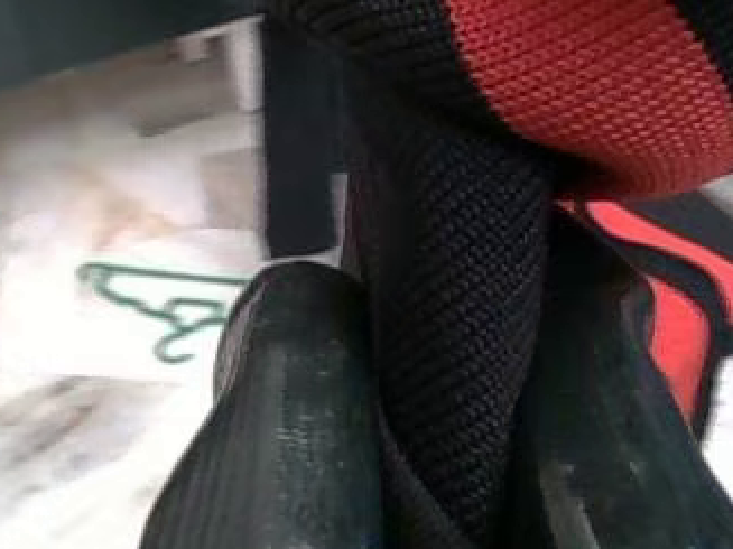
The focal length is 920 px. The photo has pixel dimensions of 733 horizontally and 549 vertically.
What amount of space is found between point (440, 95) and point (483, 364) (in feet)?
0.063

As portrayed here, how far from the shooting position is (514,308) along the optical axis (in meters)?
0.065

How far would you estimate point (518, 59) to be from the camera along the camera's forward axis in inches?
2.35

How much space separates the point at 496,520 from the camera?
6.4 centimetres

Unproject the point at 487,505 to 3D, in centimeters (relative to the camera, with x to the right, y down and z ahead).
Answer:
(0.8, 1.6, 6.4)

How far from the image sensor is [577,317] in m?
0.070

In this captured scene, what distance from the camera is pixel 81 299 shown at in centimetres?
124.1

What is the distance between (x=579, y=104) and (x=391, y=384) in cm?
2.4

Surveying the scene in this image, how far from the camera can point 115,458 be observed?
1.037 metres

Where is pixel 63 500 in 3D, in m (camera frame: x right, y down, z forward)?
(-0.333, 0.249, 0.997)

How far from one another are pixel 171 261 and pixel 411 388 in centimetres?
125.6

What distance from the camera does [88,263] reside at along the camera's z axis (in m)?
1.298

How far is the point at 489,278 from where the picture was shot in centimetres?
6.4

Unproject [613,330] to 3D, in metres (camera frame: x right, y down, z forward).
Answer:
(0.019, 0.004, 0.068)

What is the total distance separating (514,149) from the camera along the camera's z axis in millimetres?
63
